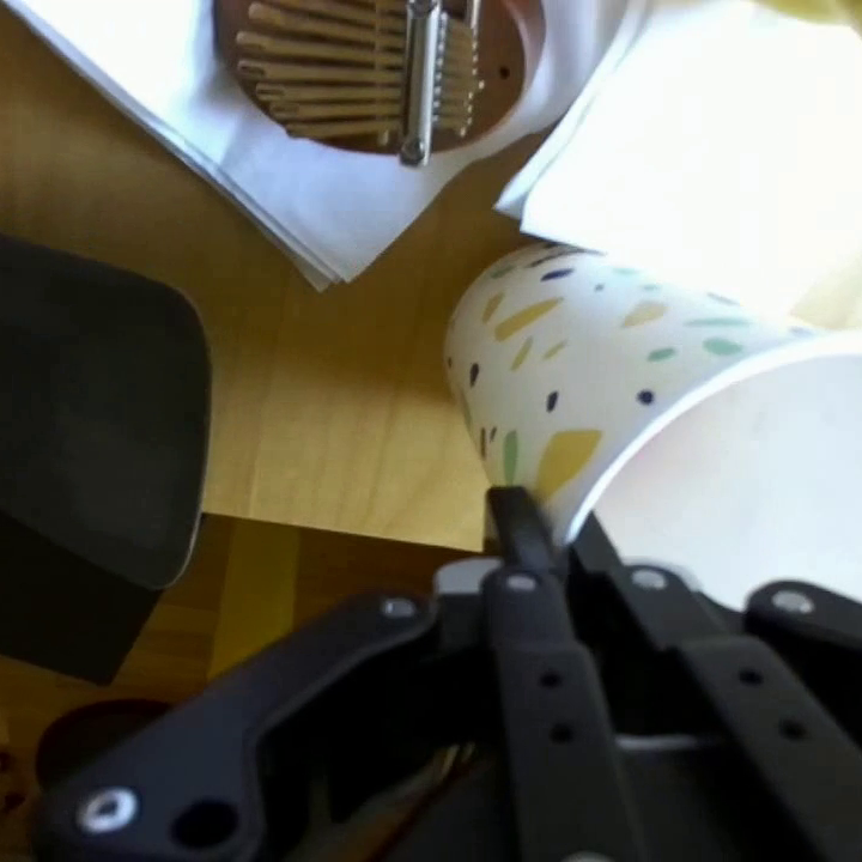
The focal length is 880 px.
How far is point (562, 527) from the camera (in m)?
0.151
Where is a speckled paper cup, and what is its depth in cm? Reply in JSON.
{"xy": [538, 347], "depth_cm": 19.0}
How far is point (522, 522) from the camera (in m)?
0.148
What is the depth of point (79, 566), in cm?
129.7
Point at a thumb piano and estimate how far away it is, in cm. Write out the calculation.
Location: (317, 84)
Edge pixels: (237, 83), (522, 83)
Size in pixels = 522 - 237 = 285 px
Physical size ≈ 6.3 cm
Depth = focal length · physical size / size in pixels = 880 · 6.3 / 285 = 19.5 cm
